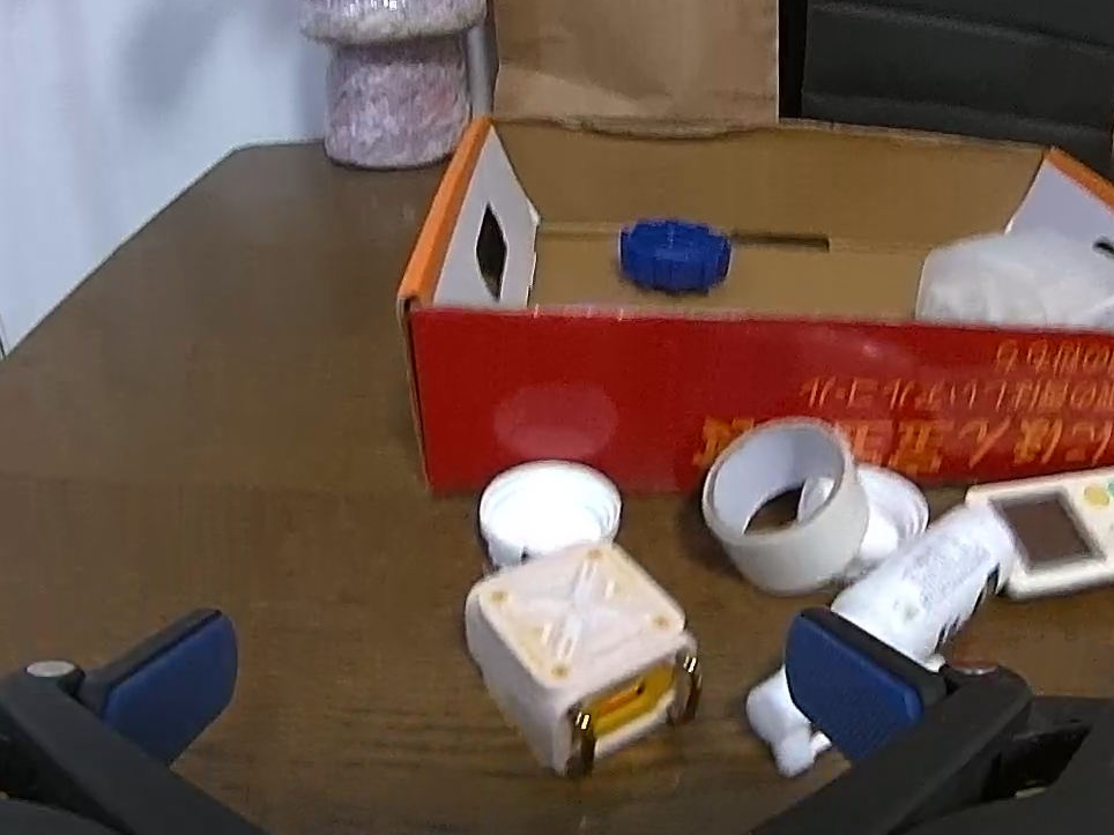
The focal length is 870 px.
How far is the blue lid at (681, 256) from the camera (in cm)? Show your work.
Real size ≈ 5.2 cm
Edges: (619, 256), (729, 256)
Size in the image = 729 - 619 = 110 px
Depth = focal length * real size / size in the image = 870 * 5.2 / 110 = 41.1 cm
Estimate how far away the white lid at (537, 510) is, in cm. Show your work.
Real size ≈ 4.2 cm
Edges: (479, 525), (617, 490)
Size in the image = sqrt((617 - 479)^2 + (525 - 490)^2) = 142 px
Depth = focal length * real size / size in the image = 870 * 4.2 / 142 = 25.7 cm
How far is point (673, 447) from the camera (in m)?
0.262
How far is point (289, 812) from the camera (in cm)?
18.2
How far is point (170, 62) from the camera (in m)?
0.661
